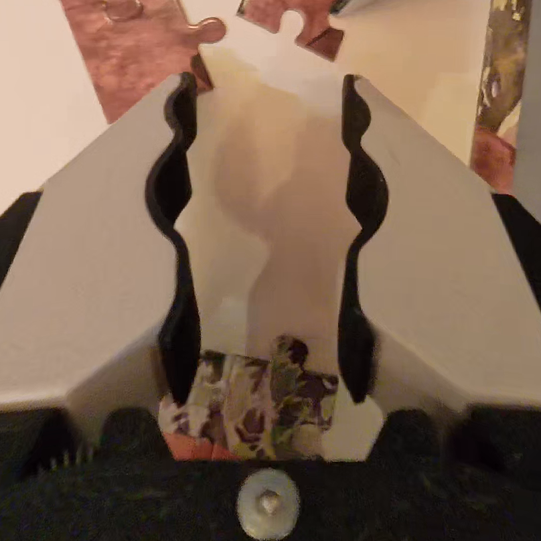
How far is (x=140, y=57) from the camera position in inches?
5.67

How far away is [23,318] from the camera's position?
7.6 cm

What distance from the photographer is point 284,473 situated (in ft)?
0.194

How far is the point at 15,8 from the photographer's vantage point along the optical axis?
0.443ft

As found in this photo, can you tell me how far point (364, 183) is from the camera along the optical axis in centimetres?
10.5

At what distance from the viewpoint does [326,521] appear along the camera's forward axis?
56 mm

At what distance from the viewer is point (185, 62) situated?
14.7cm

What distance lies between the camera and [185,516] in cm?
5.6

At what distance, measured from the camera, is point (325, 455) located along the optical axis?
6.38 inches
